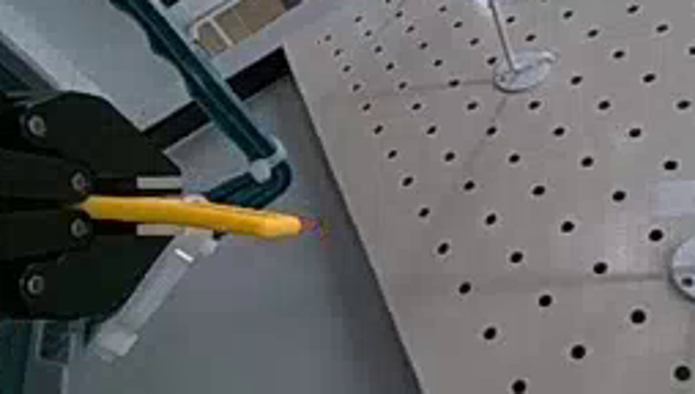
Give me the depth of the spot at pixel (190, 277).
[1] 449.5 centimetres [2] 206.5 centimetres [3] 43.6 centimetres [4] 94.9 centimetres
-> [3]
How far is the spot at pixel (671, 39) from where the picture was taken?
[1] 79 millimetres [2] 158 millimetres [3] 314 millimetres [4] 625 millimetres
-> [3]
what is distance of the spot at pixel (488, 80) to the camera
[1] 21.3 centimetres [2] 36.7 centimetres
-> [2]
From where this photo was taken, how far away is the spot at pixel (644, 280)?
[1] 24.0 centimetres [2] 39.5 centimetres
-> [1]
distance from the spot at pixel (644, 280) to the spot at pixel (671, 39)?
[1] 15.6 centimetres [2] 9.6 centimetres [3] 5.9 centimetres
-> [1]
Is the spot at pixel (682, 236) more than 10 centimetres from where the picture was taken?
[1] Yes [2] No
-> [1]
